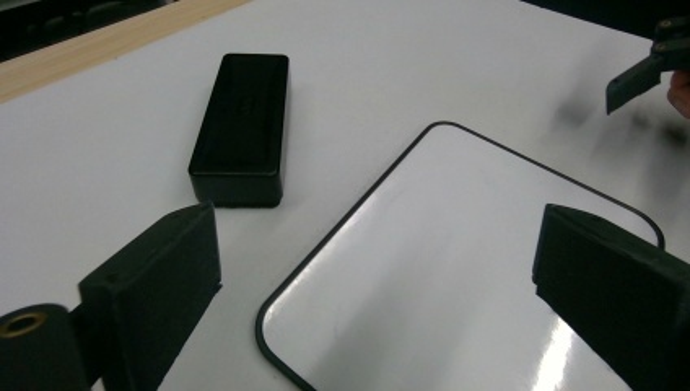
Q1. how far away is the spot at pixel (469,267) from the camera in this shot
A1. 19.1 cm

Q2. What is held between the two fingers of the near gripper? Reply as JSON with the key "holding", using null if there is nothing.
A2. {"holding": null}

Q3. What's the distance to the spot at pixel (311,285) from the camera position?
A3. 17.9 cm

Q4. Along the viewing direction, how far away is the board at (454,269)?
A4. 19.0 cm

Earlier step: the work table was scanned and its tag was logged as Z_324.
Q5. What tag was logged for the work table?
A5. Z_324

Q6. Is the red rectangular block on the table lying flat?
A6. It's lying flat, but it's black, not red.

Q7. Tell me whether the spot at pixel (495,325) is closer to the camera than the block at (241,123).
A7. yep

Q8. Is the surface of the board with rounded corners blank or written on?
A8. Blank

